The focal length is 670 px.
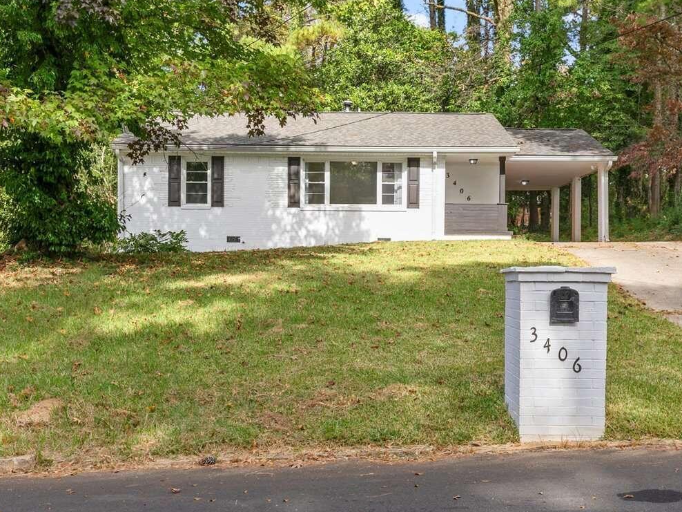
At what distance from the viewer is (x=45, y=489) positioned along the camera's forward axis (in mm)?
4497

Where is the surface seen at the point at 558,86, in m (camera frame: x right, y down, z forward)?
(9.05, -7.05, 27.90)

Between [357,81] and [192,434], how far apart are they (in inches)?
964

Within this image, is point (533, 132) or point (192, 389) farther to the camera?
point (533, 132)

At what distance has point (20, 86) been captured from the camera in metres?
11.8

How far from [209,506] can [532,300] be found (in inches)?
109

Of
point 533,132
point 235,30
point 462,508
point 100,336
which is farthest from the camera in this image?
point 235,30

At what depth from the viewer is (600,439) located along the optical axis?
517 cm

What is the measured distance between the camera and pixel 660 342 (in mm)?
7721

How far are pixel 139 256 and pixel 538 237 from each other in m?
23.8

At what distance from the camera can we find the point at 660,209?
3134 cm

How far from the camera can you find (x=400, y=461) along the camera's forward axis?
4898 millimetres

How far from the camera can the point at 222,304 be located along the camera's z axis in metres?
9.50

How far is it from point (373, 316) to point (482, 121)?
14187 millimetres

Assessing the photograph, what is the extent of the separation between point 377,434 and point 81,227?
30.7ft

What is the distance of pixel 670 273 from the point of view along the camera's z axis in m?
12.5

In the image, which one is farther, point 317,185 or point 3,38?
point 317,185

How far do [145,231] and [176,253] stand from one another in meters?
3.53

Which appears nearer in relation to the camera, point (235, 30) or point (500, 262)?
point (500, 262)

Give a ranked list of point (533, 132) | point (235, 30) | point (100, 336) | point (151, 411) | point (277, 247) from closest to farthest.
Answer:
point (151, 411) < point (100, 336) < point (277, 247) < point (533, 132) < point (235, 30)

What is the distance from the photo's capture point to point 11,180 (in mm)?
12300

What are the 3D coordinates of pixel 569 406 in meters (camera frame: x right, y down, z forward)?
(1.78, 1.17, 5.19)

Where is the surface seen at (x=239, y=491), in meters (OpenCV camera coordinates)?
(-0.66, 1.53, 4.32)
